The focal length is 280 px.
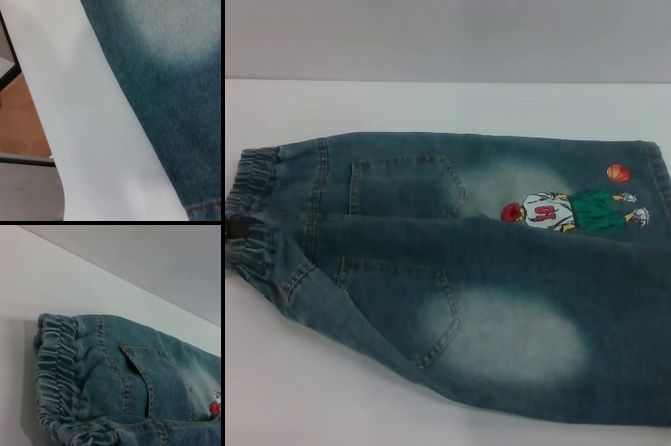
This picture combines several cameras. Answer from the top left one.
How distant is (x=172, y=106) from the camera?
238 millimetres

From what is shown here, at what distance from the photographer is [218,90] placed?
224 millimetres

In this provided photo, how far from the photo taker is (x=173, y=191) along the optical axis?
8.62 inches

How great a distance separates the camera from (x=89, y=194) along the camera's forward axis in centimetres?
25.2

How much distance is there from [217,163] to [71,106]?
0.488ft

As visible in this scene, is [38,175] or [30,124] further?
[30,124]

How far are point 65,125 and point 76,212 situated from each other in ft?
0.28

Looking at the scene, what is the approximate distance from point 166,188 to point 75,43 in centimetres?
17.8

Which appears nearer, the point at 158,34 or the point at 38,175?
the point at 158,34

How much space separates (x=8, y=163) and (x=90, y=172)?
362 mm

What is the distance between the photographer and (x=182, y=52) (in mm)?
246

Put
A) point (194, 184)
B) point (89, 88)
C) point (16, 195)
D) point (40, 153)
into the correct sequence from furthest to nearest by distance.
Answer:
point (40, 153), point (16, 195), point (89, 88), point (194, 184)

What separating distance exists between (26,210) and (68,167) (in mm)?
306

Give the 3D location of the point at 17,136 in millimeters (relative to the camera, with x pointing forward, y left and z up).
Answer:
(1346, 445, -125)

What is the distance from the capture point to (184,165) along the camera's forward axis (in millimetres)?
220

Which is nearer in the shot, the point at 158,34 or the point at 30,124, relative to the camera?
the point at 158,34

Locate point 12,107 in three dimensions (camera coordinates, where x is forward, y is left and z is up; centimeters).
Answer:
(140.9, 49.2, 1.7)

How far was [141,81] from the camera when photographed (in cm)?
25.8

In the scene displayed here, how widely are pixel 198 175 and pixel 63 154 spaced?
130mm

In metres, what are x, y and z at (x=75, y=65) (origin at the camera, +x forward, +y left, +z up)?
(0.296, 0.037, 0.048)

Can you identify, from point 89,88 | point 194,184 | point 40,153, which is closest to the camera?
point 194,184

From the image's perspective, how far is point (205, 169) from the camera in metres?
0.21

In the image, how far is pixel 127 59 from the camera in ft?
0.89
